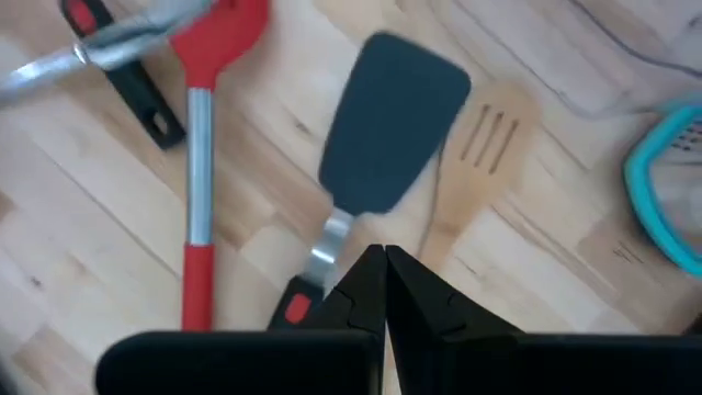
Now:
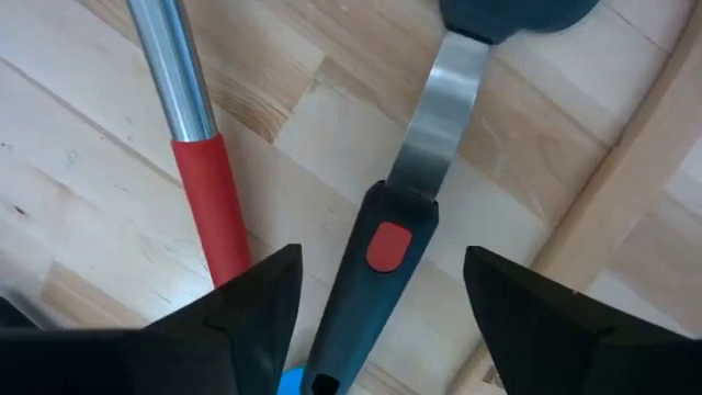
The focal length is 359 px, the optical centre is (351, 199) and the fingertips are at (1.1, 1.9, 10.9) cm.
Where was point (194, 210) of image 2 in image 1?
[185, 286]
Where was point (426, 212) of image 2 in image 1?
[318, 290]
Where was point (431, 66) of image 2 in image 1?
[327, 221]
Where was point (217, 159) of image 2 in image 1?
[208, 257]
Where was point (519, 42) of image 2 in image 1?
[367, 216]
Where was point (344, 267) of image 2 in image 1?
[273, 321]
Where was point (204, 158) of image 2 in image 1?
[201, 256]
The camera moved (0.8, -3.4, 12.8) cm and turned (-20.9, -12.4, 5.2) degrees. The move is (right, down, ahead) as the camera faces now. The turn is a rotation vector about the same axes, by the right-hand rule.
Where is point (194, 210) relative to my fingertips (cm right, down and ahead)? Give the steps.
In image 1: (185, 286)
Lens distortion: small
With the camera's turn undone = (185, 286) rotated by (20.9, 12.4, -5.2) degrees = (277, 161)
Parallax in x = 277 - 194 = 83 px
Pixels from centre = 277 - 351 = -74 px
Depth = (focal length * move right - pixels from centre * move ahead) / parallax = (359 * 0.8 - (-74) * 12.8) / 83 = (287.2 - (-947.2)) / 83 = 1234.4 / 83 = 14.9 cm
Right of the camera = (x - centre x) * depth / focal length = (194 - 351) * 14.9 / 359 = -6.5 cm
Down from the camera = (y - centre y) * depth / focal length = (210 - 199) * 14.9 / 359 = 0.5 cm
From the fingertips = (right, down, depth) - fingertips = (-6.5, 0.5, 14.9) - (1.1, 1.9, 10.9) = (-7.6, -1.4, 4.0) cm
Between the fingers? no
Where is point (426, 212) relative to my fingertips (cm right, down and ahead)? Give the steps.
In image 1: (318, 290)
Lens distortion: small
With the camera's turn undone = (318, 290) rotated by (20.9, 12.4, -5.2) degrees = (399, 156)
Parallax in y = 156 - 212 = -56 px
Pixels from centre = 156 - 199 = -43 px
Depth = (focal length * move down - pixels from centre * move ahead) / parallax = (359 * (-3.4) - (-43) * 12.8) / (-56) = (-1220.6 - (-550.4)) / (-56) = -670.2 / (-56) = 12.0 cm
Right of the camera = (x - centre x) * depth / focal length = (426 - 351) * 12.0 / 359 = 2.5 cm
Down from the camera = (y - centre y) * depth / focal length = (212 - 199) * 12.0 / 359 = 0.4 cm
From the fingertips = (right, down, depth) - fingertips = (2.5, 0.4, 12.0) - (1.1, 1.9, 10.9) = (1.4, -1.5, 1.1) cm
Between the fingers? no
